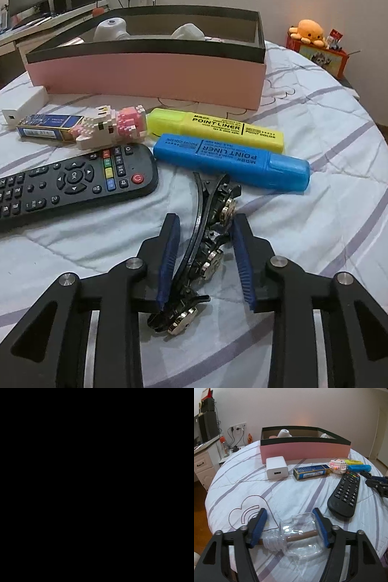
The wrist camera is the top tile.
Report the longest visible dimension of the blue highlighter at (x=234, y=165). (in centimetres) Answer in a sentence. Along its longest axis, the blue highlighter at (x=234, y=165) measures 10.2 cm.
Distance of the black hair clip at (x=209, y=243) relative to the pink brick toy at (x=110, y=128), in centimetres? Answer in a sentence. As the crow flies, the pink brick toy at (x=110, y=128) to the black hair clip at (x=209, y=243) is 9.9 cm.
